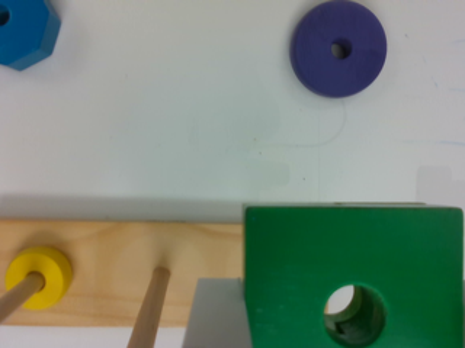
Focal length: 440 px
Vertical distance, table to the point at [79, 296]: 0.019 m
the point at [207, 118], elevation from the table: 0.000 m
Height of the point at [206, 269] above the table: 0.019 m
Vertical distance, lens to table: 0.377 m
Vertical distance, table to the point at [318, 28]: 0.015 m
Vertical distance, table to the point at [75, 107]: 0.000 m
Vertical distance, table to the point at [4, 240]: 0.020 m
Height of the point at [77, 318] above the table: 0.018 m
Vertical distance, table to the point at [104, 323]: 0.017 m
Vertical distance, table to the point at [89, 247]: 0.020 m
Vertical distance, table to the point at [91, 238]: 0.020 m
